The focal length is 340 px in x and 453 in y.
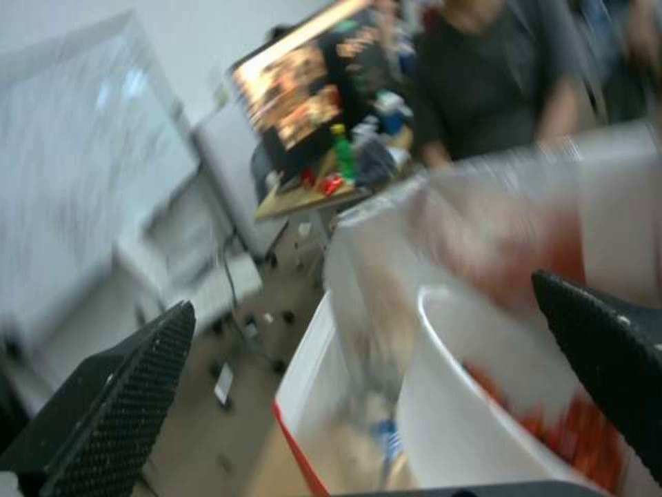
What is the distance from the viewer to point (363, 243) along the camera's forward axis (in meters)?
0.361

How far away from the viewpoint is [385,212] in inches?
13.90

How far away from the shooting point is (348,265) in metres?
0.365
